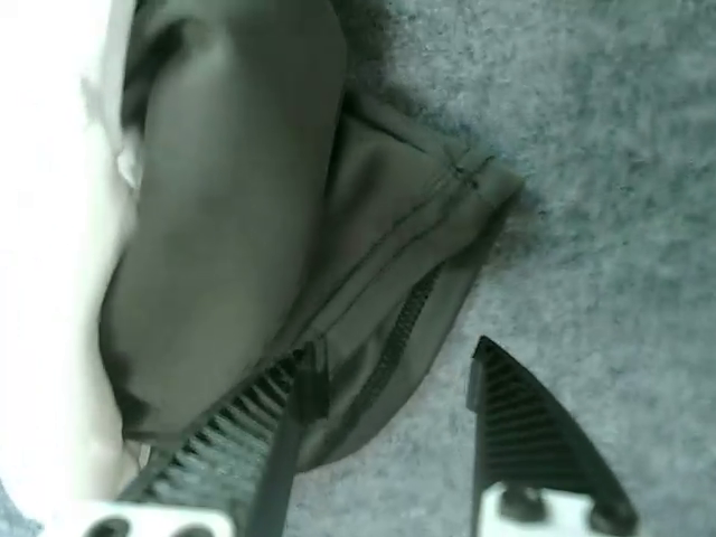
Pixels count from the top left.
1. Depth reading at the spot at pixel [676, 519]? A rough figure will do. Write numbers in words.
Fifteen centimetres
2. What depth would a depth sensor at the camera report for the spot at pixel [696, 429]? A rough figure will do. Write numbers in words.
Fifteen centimetres
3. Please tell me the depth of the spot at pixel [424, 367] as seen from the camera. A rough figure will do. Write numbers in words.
Sixteen centimetres
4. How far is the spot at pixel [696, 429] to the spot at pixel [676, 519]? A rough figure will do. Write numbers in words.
Three centimetres
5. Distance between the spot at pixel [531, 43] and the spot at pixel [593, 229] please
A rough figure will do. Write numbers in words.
Five centimetres
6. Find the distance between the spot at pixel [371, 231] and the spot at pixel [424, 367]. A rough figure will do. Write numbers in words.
Five centimetres
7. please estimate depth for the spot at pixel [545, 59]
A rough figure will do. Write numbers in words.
Fourteen centimetres
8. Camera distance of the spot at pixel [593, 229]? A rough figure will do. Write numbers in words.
Fourteen centimetres
